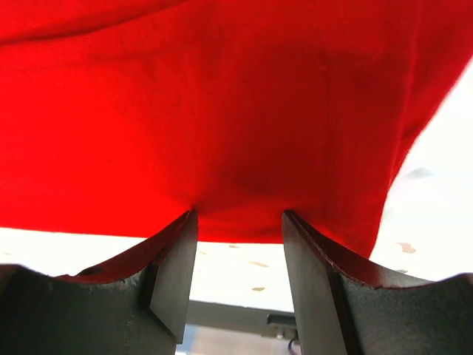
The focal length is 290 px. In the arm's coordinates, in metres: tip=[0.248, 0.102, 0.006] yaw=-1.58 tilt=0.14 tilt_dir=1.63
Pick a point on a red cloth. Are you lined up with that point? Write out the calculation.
Red cloth: pixel (242, 111)
Spot straight below the gripper: (239, 217)
Offset right in the image ≈ 0.001 m
Offset up in the image ≈ 0.065 m
Image right, in the arm's axes = (cos(yaw), sin(yaw)) = (cos(-1.58), sin(-1.58)) = (-0.009, -1.000)
Image up, in the arm's axes = (-sin(yaw), cos(yaw)) = (1.000, -0.009)
Move = offset right × image right + offset up × image up = 0.001 × (-0.009, -1.000) + 0.065 × (1.000, -0.009) = (0.065, -0.002) m
Goal = tip + move = (0.248, 0.102) + (0.065, -0.002) = (0.313, 0.100) m
Length of the move = √(0.065² + (-0.002)²) = 0.065 m
Lined up (within 0.02 m)? 0.065 ≥ 0.02, so no
